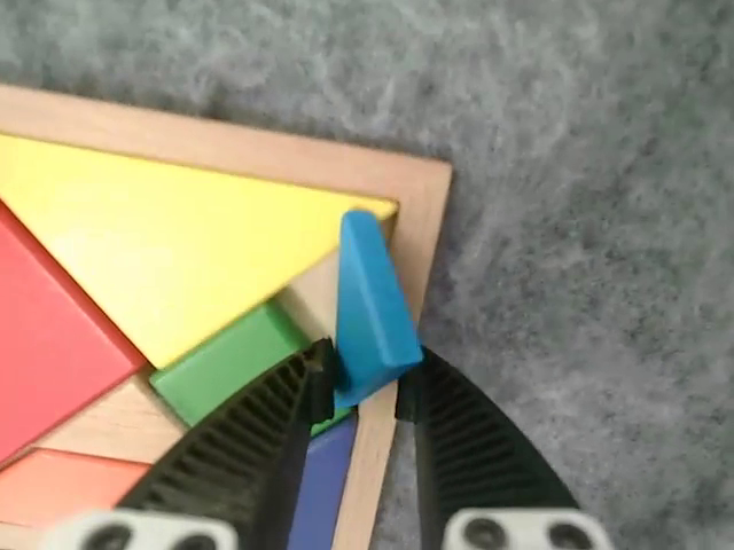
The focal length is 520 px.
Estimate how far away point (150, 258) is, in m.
0.117
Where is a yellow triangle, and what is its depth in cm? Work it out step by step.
Location: (177, 249)
Edge pixels: (164, 365), (198, 170)
Apparent size = sqrt((198 - 164)**2 + (365 - 170)**2) = 198 px
True size ~ 4.8 cm
Depth = focal length * true size / apparent size = 520 * 4.8 / 198 = 12.6 cm
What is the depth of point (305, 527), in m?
0.141
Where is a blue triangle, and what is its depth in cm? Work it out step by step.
Location: (371, 285)
Edge pixels: (379, 222), (379, 389)
Apparent size = 389 - 222 = 167 px
True size ~ 3.4 cm
Depth = focal length * true size / apparent size = 520 * 3.4 / 167 = 10.6 cm
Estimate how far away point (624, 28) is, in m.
0.110
